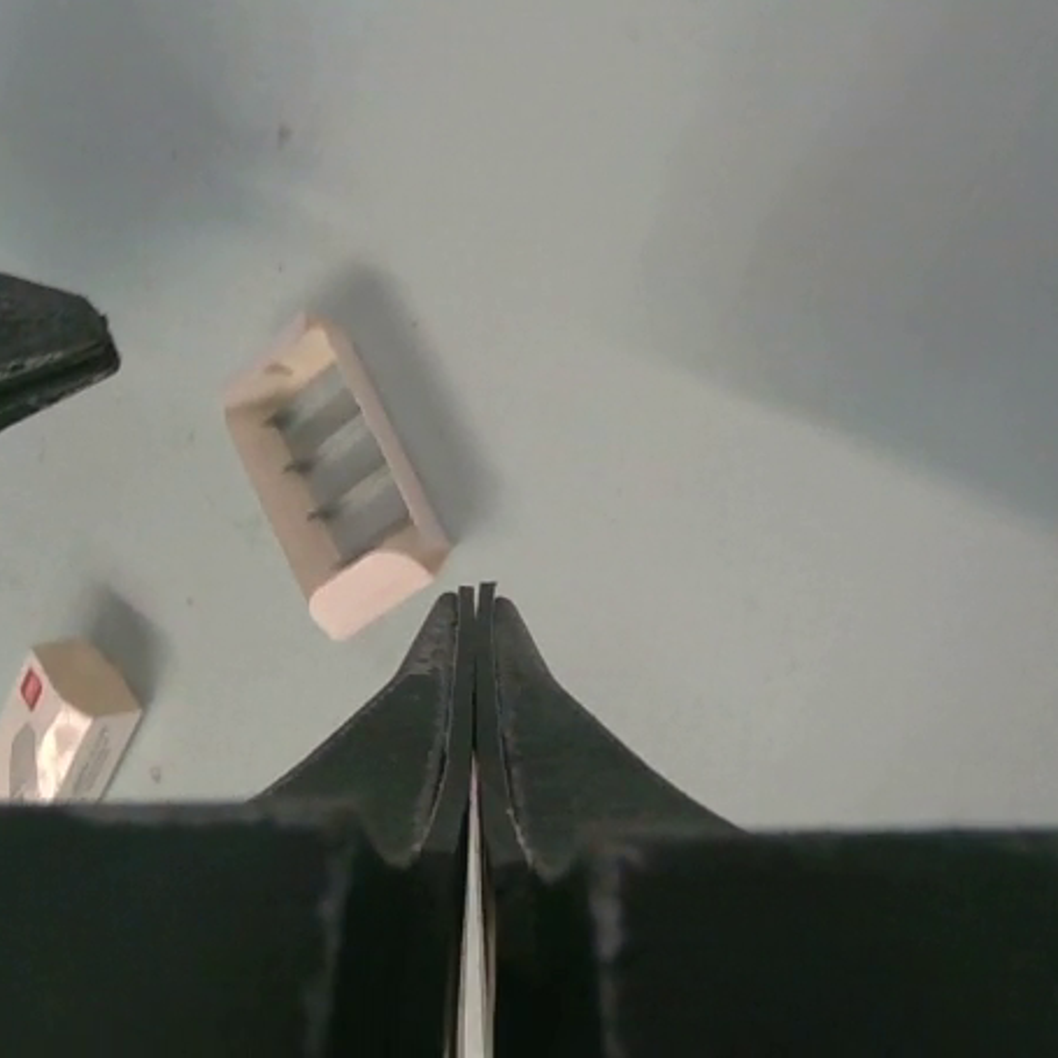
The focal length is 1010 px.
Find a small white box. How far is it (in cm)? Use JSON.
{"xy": [68, 719], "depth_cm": 24.5}
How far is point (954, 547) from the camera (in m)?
0.16
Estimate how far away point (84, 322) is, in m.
0.20
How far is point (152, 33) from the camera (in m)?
0.26
